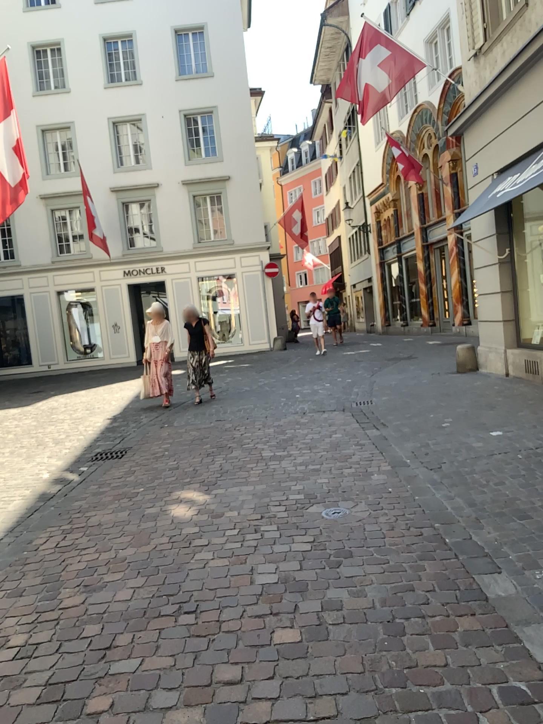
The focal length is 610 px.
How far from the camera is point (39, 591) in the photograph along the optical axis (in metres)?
3.18

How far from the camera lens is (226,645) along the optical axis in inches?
95.5

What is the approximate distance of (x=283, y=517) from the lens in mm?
3881

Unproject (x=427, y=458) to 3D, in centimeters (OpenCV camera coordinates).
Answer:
(125, 80, 493)

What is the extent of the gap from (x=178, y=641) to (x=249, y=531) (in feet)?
4.03

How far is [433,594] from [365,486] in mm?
1668

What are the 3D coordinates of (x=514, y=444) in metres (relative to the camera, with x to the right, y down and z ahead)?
(1.98, 0.69, 4.96)

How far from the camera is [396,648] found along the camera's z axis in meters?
2.33

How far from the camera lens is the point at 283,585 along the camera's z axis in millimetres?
2924

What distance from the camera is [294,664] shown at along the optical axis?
2260 millimetres

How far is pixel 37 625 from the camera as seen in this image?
9.21ft

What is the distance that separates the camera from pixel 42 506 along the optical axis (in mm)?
4883

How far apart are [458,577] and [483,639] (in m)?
0.54

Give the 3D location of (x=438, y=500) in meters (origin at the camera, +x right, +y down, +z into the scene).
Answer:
(1.08, 0.92, 3.96)

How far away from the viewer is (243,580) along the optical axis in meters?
3.02
